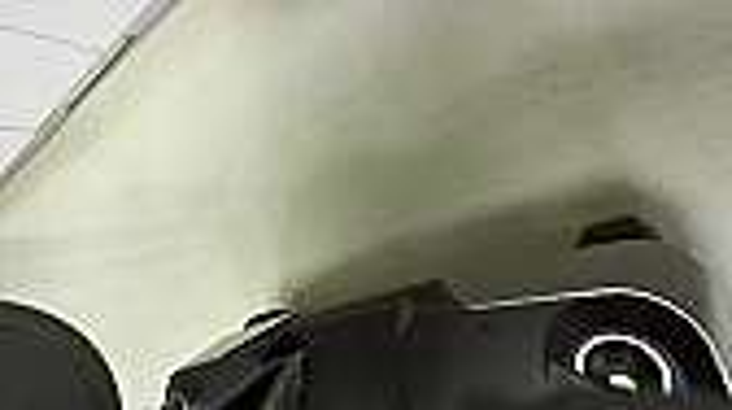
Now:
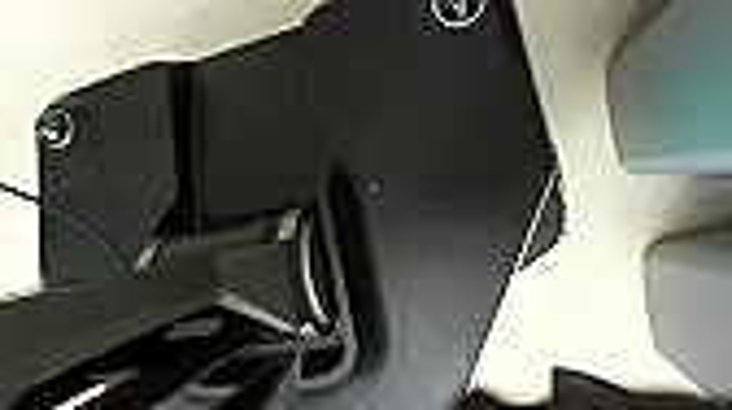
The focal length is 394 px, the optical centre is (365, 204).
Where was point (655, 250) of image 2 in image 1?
out of view
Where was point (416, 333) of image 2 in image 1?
out of view
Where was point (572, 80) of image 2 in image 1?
out of view
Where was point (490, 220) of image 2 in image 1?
out of view
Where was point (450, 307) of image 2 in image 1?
out of view
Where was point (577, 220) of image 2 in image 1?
out of view
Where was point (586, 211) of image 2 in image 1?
out of view
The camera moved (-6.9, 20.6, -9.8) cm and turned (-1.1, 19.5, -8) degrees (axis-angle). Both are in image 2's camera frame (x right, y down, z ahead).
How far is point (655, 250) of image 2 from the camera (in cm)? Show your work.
In image 1: out of view, so can't triangulate
Estimated depth: about 58.4 cm
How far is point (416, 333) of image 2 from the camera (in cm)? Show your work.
In image 1: out of view, so can't triangulate
Estimated depth: about 38.9 cm
